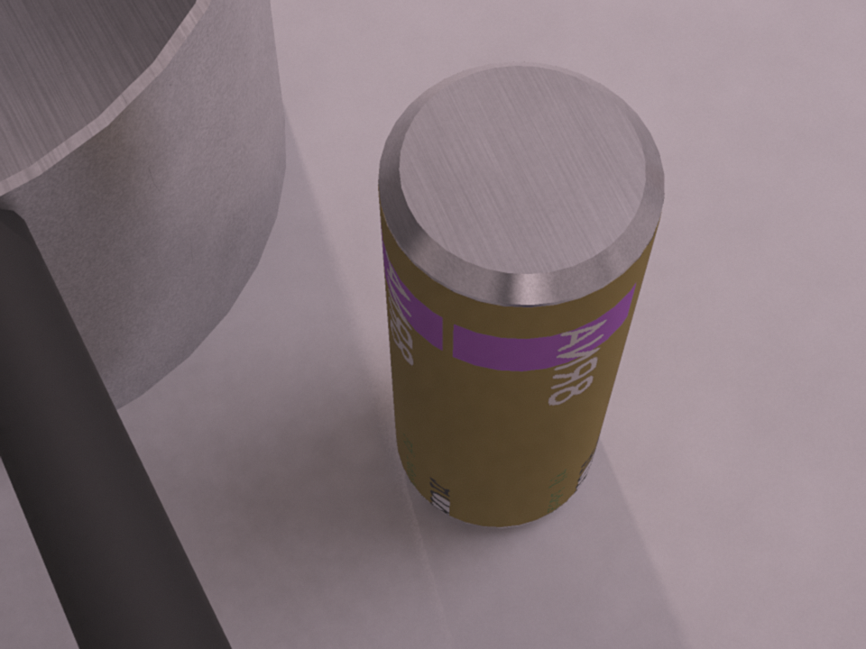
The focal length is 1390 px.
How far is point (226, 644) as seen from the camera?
8.83 inches

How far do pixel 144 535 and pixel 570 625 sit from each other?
153 mm

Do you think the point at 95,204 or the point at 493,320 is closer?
the point at 493,320

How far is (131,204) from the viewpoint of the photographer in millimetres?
309

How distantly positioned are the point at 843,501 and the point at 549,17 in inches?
6.88

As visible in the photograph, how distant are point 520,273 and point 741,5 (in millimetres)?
230

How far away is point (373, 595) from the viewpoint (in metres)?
0.356

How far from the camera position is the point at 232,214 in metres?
0.361

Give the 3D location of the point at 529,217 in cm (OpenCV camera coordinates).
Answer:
(1.7, -1.9, 25.0)

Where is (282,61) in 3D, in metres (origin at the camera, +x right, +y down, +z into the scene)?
(-0.046, -0.081, 0.430)

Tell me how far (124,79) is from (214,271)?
0.089 metres

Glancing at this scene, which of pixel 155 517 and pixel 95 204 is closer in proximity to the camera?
pixel 155 517

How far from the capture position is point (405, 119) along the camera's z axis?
0.858 ft

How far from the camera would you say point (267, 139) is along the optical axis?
1.223 feet

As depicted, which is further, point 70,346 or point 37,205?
point 37,205

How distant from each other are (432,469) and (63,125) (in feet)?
0.539

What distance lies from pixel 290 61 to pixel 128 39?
1.98 inches

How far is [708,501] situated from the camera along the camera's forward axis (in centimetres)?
36.6

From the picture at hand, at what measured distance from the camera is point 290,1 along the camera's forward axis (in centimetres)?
44.1

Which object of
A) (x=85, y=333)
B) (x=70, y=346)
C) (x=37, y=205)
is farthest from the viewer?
(x=85, y=333)

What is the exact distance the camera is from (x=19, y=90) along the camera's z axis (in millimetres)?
421

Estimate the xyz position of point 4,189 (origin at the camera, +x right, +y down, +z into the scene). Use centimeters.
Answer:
(-8.5, -2.7, 27.5)

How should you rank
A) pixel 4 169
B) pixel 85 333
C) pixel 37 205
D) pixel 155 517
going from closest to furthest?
pixel 155 517
pixel 37 205
pixel 85 333
pixel 4 169
